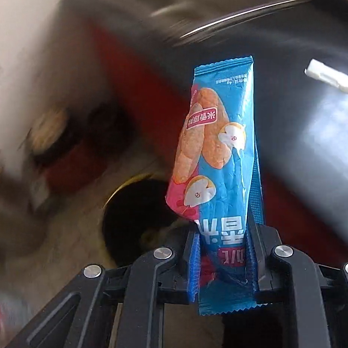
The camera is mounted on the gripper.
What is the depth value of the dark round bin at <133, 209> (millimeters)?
The depth is 618 mm.
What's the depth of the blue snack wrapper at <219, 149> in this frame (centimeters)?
The camera is 10 cm from the blue snack wrapper at <219, 149>.
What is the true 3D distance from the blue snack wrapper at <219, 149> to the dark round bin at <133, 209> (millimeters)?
approx 541 mm
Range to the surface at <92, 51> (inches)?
About 35 in.
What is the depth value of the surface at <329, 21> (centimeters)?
The surface at <329, 21> sits about 32 cm away.
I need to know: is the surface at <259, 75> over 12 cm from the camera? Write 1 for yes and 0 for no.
1
